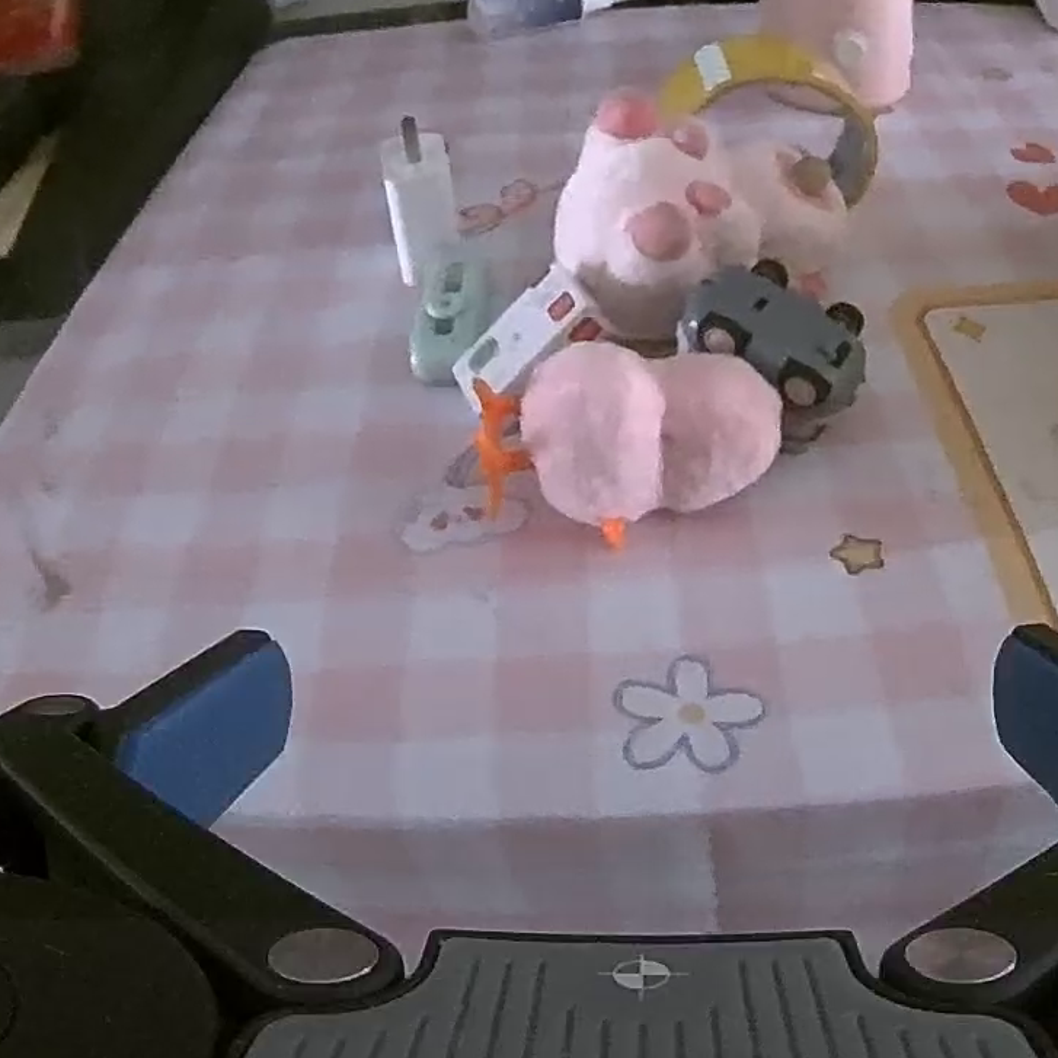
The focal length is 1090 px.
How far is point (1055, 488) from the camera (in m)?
0.343
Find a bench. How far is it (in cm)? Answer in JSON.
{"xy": [294, 508], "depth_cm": 35.2}
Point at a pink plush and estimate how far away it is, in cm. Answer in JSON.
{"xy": [658, 443], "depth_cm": 31.6}
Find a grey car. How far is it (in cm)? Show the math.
Location: (774, 341)
Opposite edges: (711, 281), (855, 398)
Apparent span = sqrt((855 - 711)**2 + (398 - 281)**2) = 186 px
True span ~ 6.1 cm
Distance = focal length * true span / apparent span = 1090 * 6.1 / 186 = 35.7 cm
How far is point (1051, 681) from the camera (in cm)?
12.0
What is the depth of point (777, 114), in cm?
57.3
